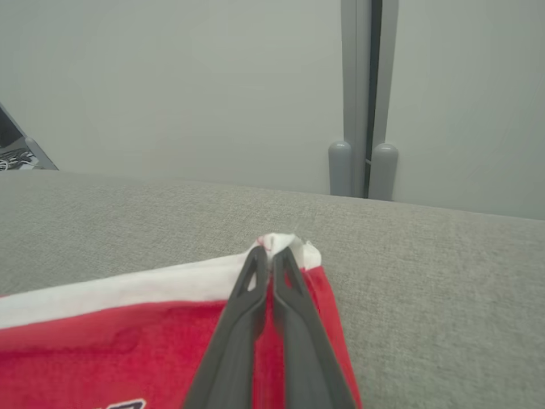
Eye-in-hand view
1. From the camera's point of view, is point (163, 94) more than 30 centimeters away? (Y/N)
Y
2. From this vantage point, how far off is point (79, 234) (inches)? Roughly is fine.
Around 8 inches.
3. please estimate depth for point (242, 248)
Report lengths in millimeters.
About 171 millimeters from the camera.
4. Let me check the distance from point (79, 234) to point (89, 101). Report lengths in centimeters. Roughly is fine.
I get 60 centimeters.
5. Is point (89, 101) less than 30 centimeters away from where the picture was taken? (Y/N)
N
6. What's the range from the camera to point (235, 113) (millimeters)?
Estimated at 532 millimeters.
